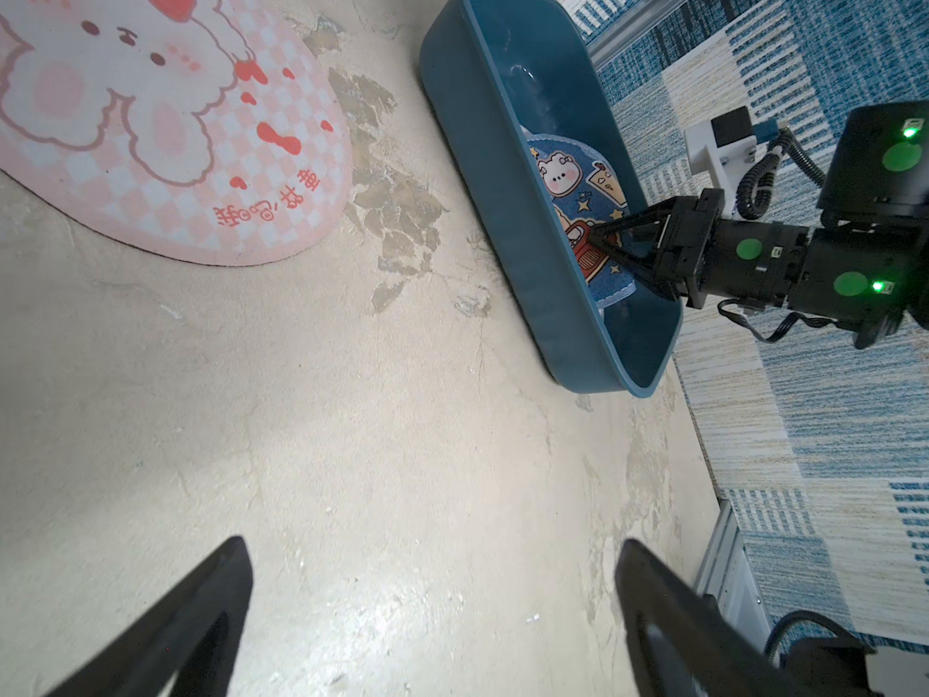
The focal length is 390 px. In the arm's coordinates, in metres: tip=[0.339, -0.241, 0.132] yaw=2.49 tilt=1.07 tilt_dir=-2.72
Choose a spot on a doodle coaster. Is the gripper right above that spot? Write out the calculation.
Doodle coaster: at (161, 112)
Where the gripper would land: (278, 542)
Error right in the picture ≈ -0.086 m
Error up in the picture ≈ 0.170 m
Picture right, in the arm's axes = (cos(yaw), sin(yaw)) = (cos(2.49), sin(2.49)) = (-0.795, 0.606)
Picture up, in the arm's axes = (-sin(yaw), cos(yaw)) = (-0.606, -0.795)
Move = error right × picture right + error up × picture up = -0.086 × (-0.795, 0.606) + 0.170 × (-0.606, -0.795) = (-0.035, -0.187) m
Target = tip + move = (0.339, -0.241) + (-0.035, -0.187) = (0.304, -0.428) m
Length of the move = √((-0.035)² + (-0.187)²) = 0.190 m
Lined up (within 0.02 m)? 0.190 ≥ 0.02, so no
